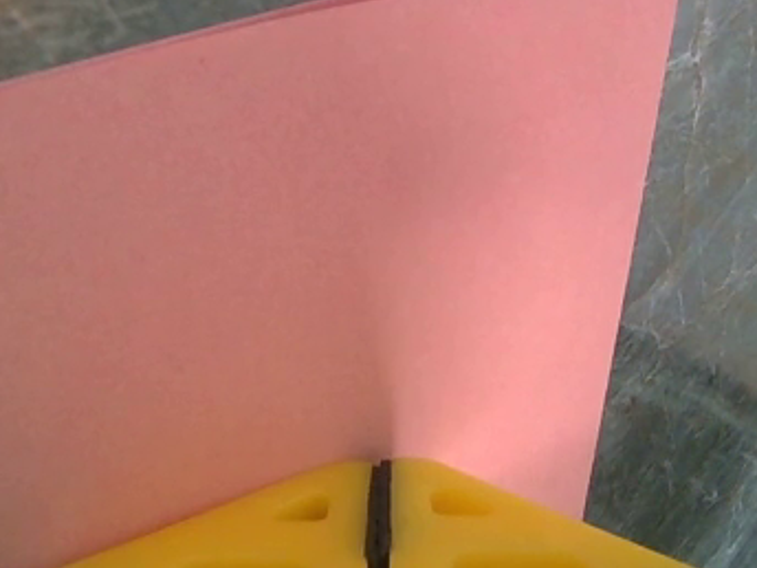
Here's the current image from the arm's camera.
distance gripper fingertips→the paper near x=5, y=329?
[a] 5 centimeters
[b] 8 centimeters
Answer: a
